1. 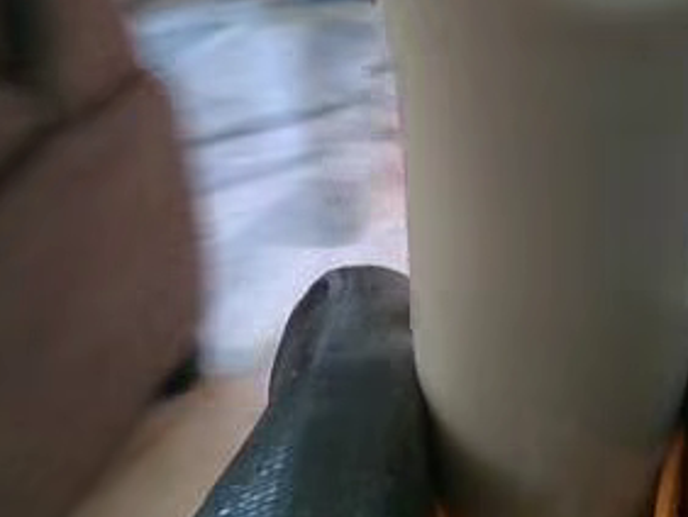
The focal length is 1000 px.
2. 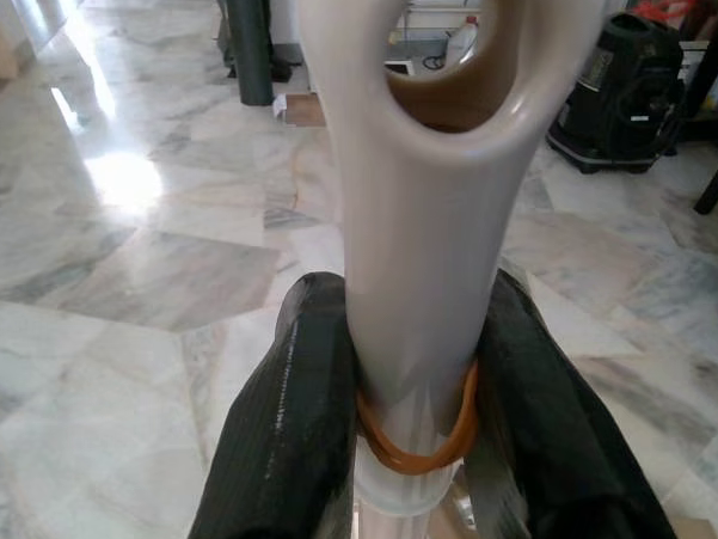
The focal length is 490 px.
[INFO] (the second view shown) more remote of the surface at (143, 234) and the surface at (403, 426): The surface at (143, 234)
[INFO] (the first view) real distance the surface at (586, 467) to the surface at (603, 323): 0.012 m
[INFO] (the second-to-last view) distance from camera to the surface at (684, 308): 0.065 m
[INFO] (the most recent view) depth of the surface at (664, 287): 1.186 m
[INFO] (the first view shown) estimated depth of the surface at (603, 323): 0.063 m
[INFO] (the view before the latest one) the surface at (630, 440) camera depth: 0.068 m
